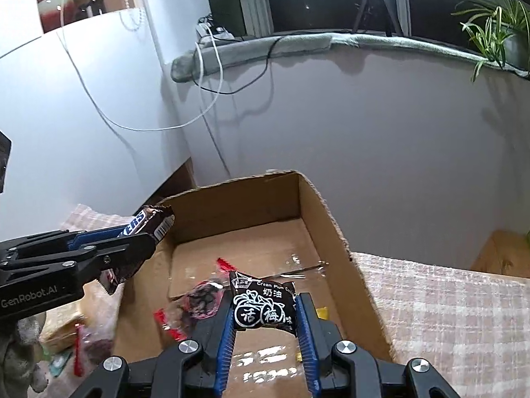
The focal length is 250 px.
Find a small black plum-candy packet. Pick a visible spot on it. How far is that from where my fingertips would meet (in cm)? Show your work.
Where the fingertips would meet: at (266, 304), depth ≈ 12.9 cm
Small black plum-candy packet: at (263, 306), depth ≈ 10.8 cm
Forward = object depth - fingertip depth = 10.8 - 12.9 = -2.1 cm
Right of the fingertips ≈ -0.2 cm
Down from the fingertips ≈ -0.5 cm
Total distance = √(forward² + right² + down²) = √((-2.1)² + (-0.2)² + (-0.5)²) = 2.2 cm
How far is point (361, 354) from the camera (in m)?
0.071
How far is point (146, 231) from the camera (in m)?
0.163
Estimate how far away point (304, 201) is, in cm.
25.2
